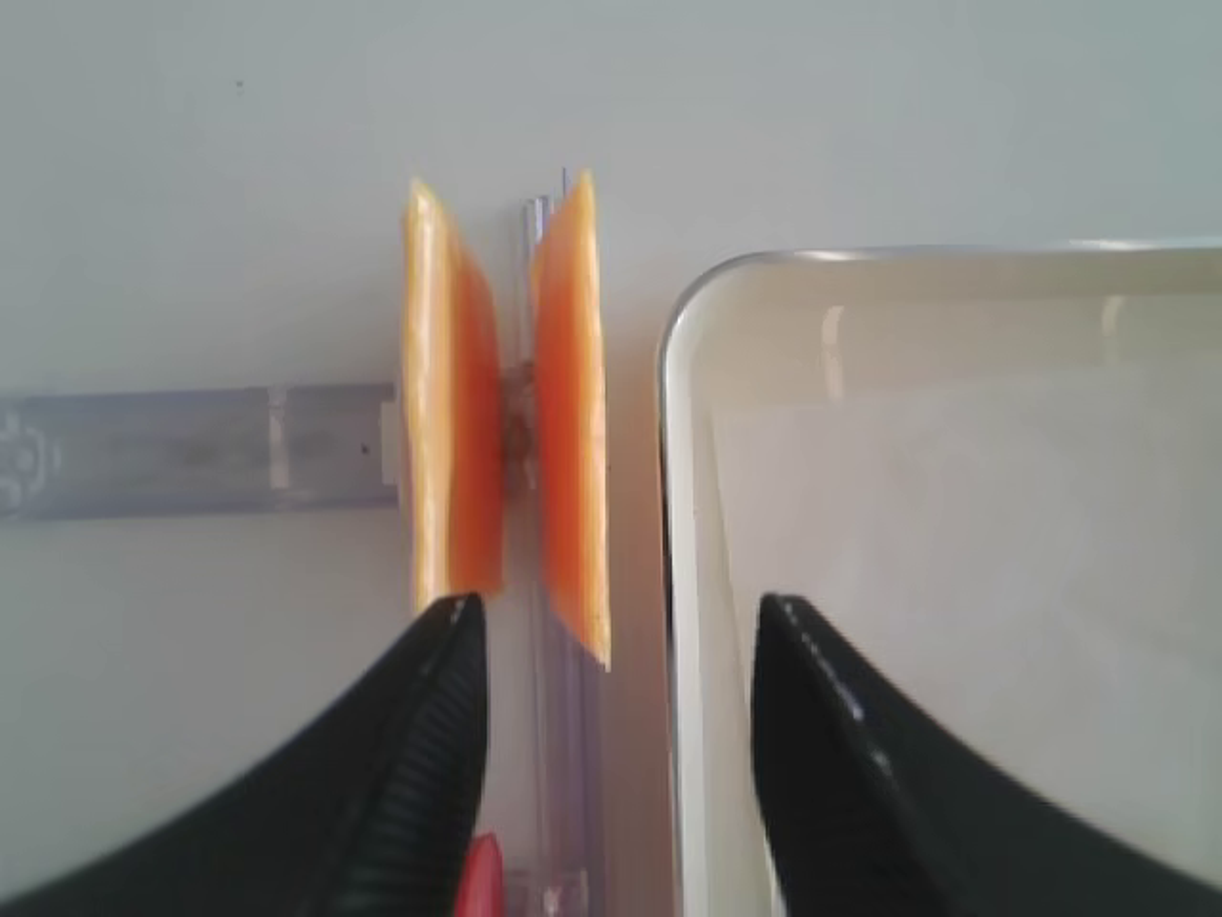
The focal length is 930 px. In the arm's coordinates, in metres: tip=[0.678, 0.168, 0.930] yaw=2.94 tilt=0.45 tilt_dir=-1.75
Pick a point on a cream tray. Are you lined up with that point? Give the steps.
Cream tray: pixel (688, 575)
Going straight down, the gripper lands at: (619, 585)
Offset right in the image ~ 0.020 m
Offset up in the image ~ -0.006 m
Image right, in the arm's axes = (cos(yaw), sin(yaw)) = (cos(2.94), sin(2.94)) = (-0.980, 0.200)
Image up, in the arm's axes = (-sin(yaw), cos(yaw)) = (-0.200, -0.980)
Move = offset right * image right + offset up * image up = 0.020 * (-0.980, 0.200) + (-0.006) * (-0.200, -0.980) = (-0.018, 0.010) m
Goal = tip + move = (0.678, 0.168) + (-0.018, 0.010) = (0.660, 0.178) m
Length of the move = sqrt((-0.018)**2 + 0.010**2) = 0.021 m
Lined up (within 0.02 m)? 0.021 >= 0.02, so no
